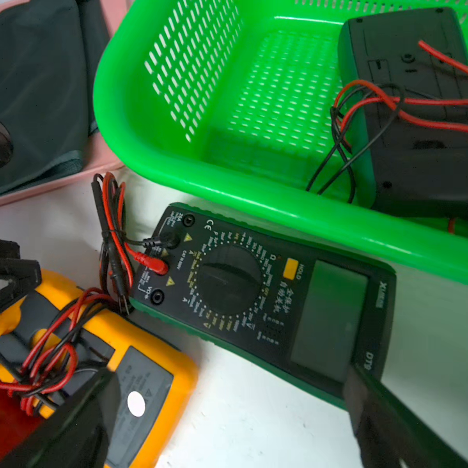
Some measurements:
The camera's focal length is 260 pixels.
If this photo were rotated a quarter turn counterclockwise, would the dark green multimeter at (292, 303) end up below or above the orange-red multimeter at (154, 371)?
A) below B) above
B
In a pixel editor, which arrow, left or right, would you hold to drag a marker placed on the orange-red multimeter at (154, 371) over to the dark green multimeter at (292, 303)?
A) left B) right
B
